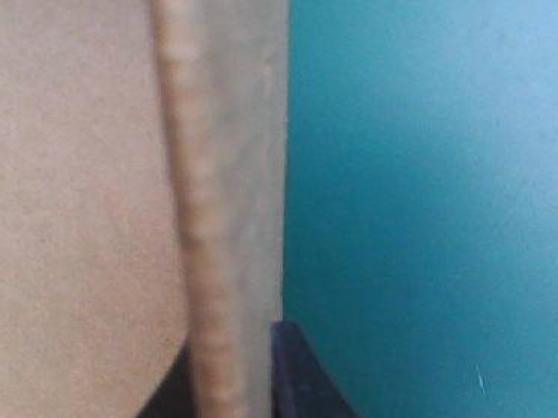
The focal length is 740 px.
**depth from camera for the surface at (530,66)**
Measured from the camera, the surface at (530,66) is 28.3 cm away.

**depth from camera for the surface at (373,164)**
Measured from the camera, the surface at (373,164) is 30.1 cm away.

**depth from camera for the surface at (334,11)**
Measured from the camera, the surface at (334,11) is 30.5 cm away.

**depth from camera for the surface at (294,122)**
Measured from the camera, the surface at (294,122) is 31.0 cm away.

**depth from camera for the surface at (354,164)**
Measured from the camera, the surface at (354,164) is 30.3 cm away.

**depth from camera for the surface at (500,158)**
Measured from the camera, the surface at (500,158) is 28.7 cm away.

